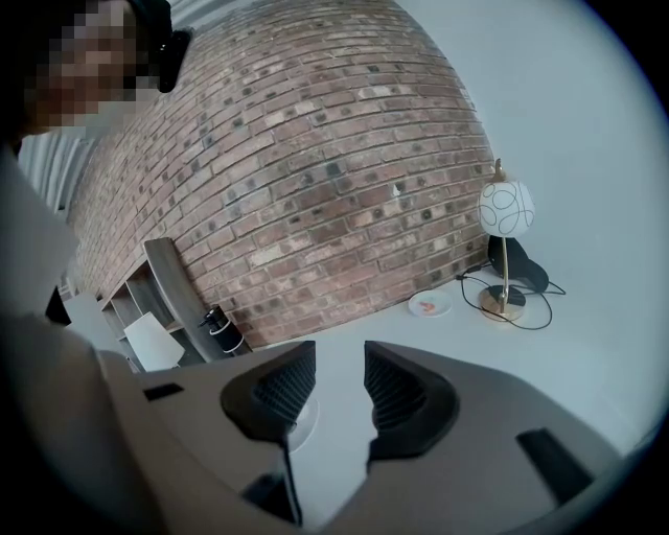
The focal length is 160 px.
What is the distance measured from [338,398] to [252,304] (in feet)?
1.428

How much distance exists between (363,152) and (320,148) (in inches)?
5.26

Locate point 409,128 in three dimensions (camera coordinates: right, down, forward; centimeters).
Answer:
(24.0, -46.6, 41.4)

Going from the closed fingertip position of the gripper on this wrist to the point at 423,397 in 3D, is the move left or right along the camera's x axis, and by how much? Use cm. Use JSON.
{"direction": "right", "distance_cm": 4.0}

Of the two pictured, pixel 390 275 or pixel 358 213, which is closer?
pixel 358 213

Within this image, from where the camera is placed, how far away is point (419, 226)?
1.675ft

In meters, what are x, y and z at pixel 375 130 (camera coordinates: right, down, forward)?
(0.119, -0.434, 0.414)

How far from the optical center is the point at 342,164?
442mm

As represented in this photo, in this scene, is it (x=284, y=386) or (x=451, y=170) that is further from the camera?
(x=451, y=170)

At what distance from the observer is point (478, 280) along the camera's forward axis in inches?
19.59

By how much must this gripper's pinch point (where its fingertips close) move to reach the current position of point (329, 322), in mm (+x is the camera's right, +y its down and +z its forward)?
(-28, 170, 481)

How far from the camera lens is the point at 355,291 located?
55.8 centimetres

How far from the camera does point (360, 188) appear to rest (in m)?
0.466

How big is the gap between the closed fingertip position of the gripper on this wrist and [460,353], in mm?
398

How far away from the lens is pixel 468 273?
556 mm

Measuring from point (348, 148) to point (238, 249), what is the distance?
48.6cm

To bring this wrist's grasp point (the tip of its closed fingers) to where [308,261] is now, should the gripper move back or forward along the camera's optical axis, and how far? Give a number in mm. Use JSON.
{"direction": "forward", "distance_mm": 412}

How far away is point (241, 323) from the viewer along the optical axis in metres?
0.567

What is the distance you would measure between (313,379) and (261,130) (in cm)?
63.4

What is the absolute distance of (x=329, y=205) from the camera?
1.554 ft

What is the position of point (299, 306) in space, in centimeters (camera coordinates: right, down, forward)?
(-14.4, 15.5, 56.1)

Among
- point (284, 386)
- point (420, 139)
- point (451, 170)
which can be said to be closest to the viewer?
point (284, 386)

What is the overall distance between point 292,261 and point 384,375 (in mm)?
478

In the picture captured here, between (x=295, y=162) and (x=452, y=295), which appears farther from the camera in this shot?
(x=452, y=295)

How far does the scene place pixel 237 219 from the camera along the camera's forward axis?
0.463 metres

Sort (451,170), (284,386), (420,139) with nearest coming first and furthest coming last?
(284,386)
(420,139)
(451,170)

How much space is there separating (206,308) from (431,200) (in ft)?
3.192
